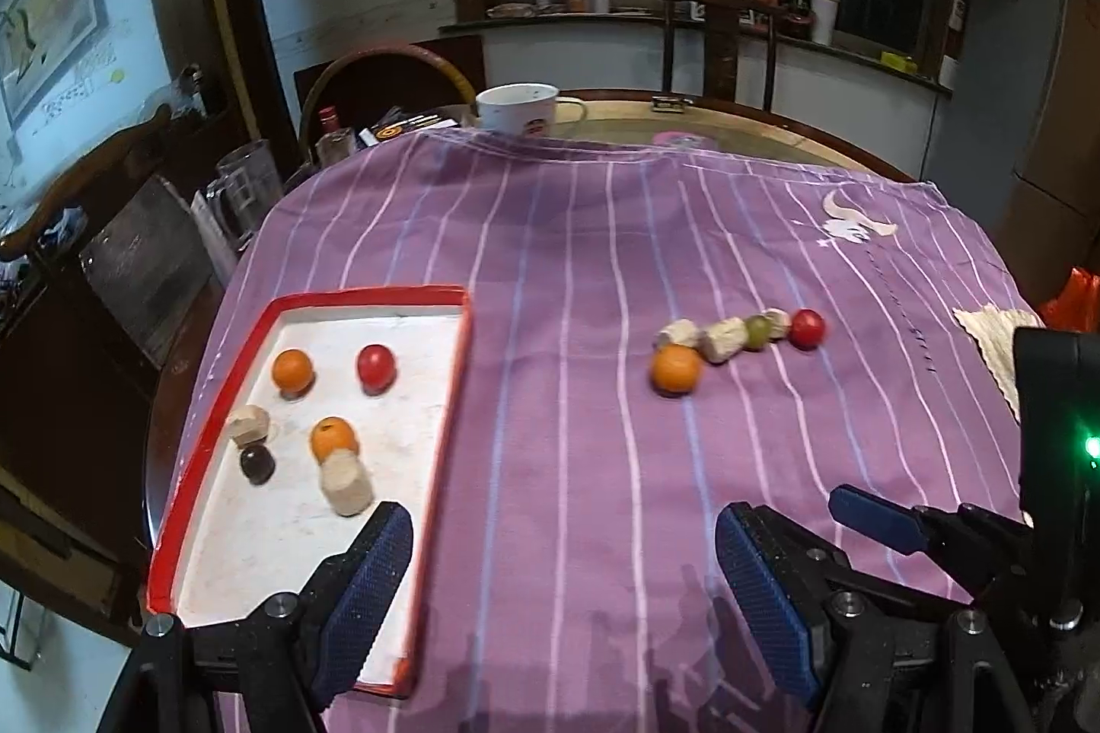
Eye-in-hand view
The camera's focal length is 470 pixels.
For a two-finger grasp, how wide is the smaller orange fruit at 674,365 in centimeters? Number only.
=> 3.5
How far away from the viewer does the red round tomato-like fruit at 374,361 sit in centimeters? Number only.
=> 32.0
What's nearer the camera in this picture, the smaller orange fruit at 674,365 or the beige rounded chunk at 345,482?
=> beige rounded chunk
